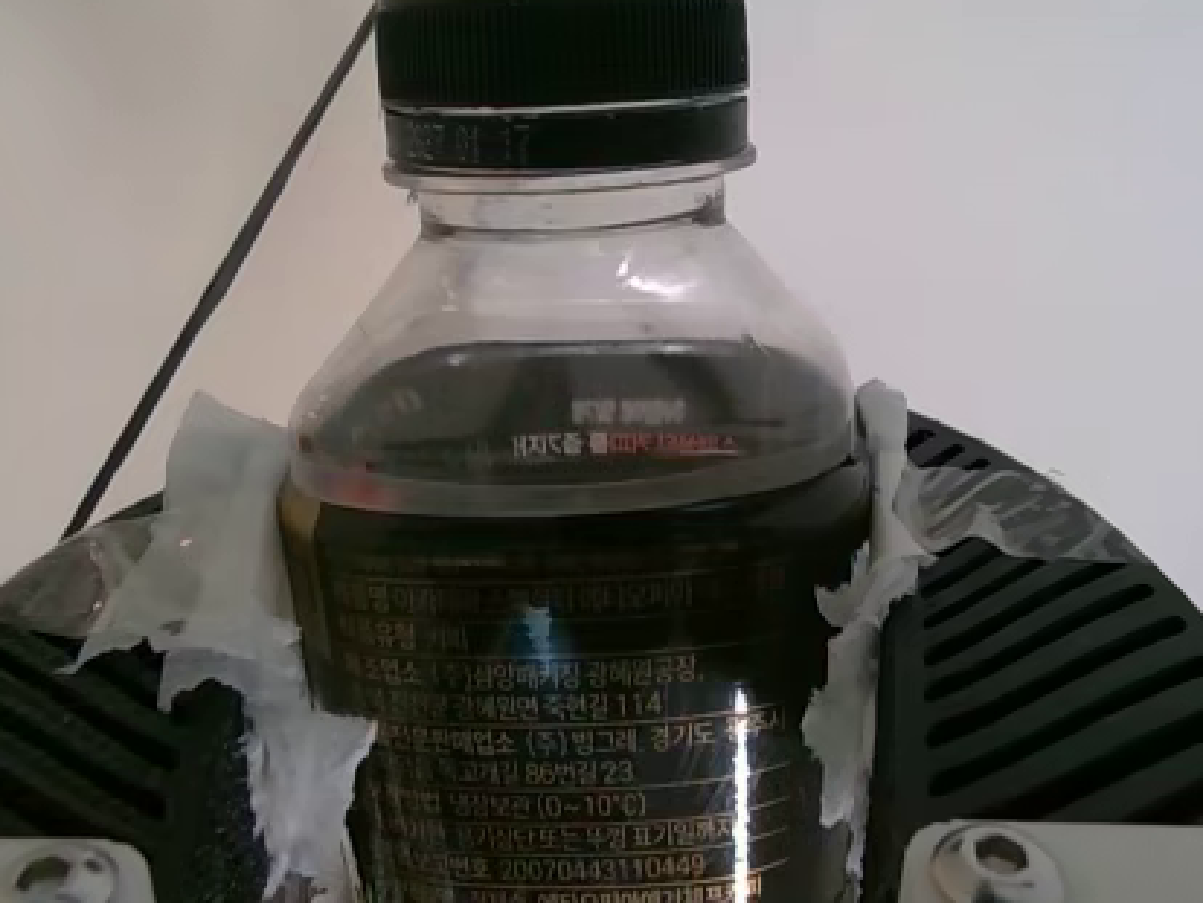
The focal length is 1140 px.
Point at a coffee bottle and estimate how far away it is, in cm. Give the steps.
Location: (576, 692)
Opposite edges: (286, 550), (852, 550)
Size in pixels = 852 − 286 = 566 px
True size ≈ 5.0 cm
Depth = focal length × true size / size in pixels = 1140 × 5.0 / 566 = 10.1 cm
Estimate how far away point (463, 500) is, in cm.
9.4
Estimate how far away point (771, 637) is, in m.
0.097
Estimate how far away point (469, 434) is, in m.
0.096
